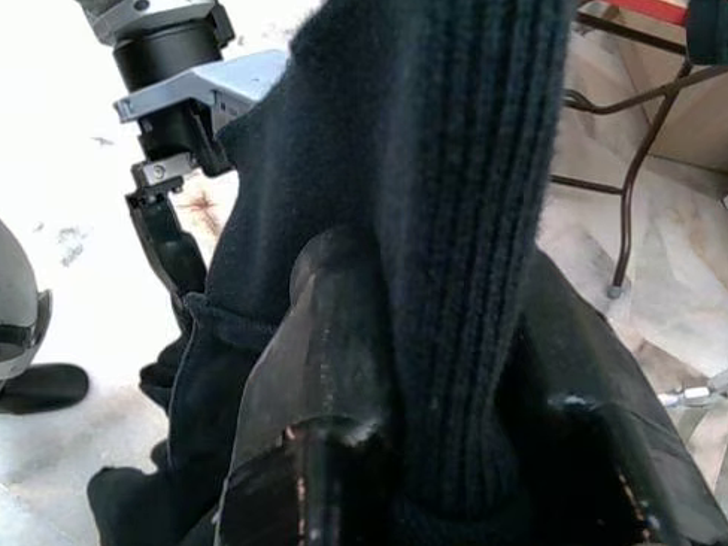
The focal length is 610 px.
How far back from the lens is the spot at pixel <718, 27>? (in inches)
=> 20.5 in
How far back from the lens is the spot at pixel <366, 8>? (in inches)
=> 2.9 in
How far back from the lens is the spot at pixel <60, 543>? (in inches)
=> 29.9 in
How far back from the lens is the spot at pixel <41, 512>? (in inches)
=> 30.3 in
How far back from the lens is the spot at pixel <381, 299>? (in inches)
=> 2.6 in
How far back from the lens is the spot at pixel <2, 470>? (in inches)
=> 30.6 in
